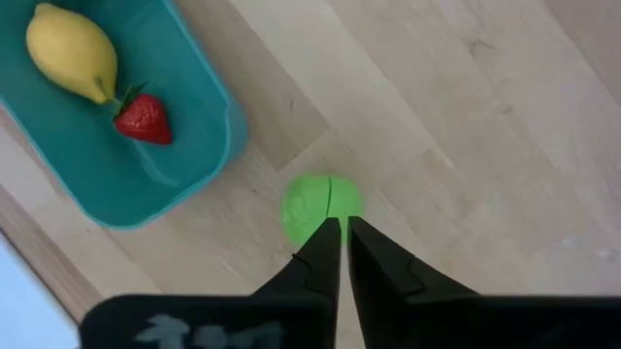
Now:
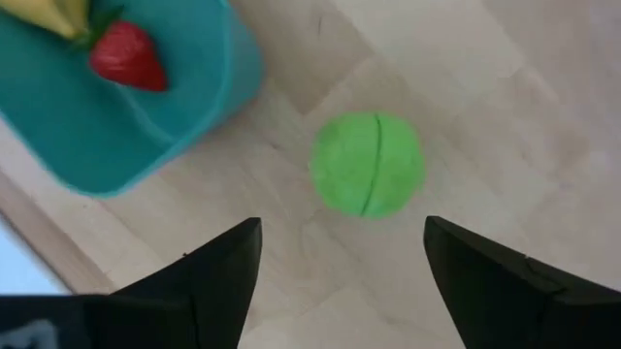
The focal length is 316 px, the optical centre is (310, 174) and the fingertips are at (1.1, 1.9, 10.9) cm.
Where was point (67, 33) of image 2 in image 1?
[99, 100]
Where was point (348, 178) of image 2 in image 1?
[308, 223]
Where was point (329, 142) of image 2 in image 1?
[294, 194]
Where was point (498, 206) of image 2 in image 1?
[420, 244]
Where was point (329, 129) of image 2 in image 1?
[295, 184]
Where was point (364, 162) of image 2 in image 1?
[319, 212]
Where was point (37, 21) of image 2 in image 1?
[76, 90]
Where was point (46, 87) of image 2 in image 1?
[78, 140]
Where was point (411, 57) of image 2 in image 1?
[357, 133]
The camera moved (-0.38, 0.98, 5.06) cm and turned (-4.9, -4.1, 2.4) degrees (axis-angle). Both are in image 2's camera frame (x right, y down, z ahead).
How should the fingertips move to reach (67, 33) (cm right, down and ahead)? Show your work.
Same point in image 1: (99, 100)
Lens distortion: small
Without the rotation = (99, 100) rotated by (4.9, 4.1, -2.4) degrees = (123, 83)
Shift in x = 123 - 67 = 56 px
Pixels from centre = 123 - 310 = -187 px
Depth = (focal length × move right - pixels from centre × move ahead) / shift = (316 × (-0.38) - (-187) × 5.06) / 56 = (-120.08 - (-946.22)) / 56 = 826.14 / 56 = 14.8 cm
Right of the camera ≈ -11.5 cm
Down from the camera ≈ -6.7 cm
Offset = (right, down, depth) - fingertips = (-11.5, -6.7, 14.8) - (1.1, 1.9, 10.9) = (-12.6, -8.6, 3.9) cm
Is that point where the fingertips would close? no
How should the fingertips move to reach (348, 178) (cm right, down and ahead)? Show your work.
Same point in image 1: (308, 223)
Lens distortion: small
Without the rotation = (308, 223) rotated by (4.9, 4.1, -2.4) degrees = (332, 195)
Shift in y = 195 - 178 = 17 px
Pixels from centre = 195 - 174 = 21 px
Depth = (focal length × move down - pixels from centre × move ahead) / shift = (316 × 0.98 - 21 × 5.06) / 17 = (309.68 - 106.26) / 17 = 203.42 / 17 = 12.0 cm
Right of the camera = (x - centre x) × depth / focal length = (348 - 310) × 12.0 / 316 = 1.4 cm
Down from the camera = (y - centre y) × depth / focal length = (178 - 174) × 12.0 / 316 = 0.2 cm
Offset = (right, down, depth) - fingertips = (1.4, 0.2, 12.0) - (1.1, 1.9, 10.9) = (0.3, -1.7, 1.1) cm
Is that point where the fingertips would close? no
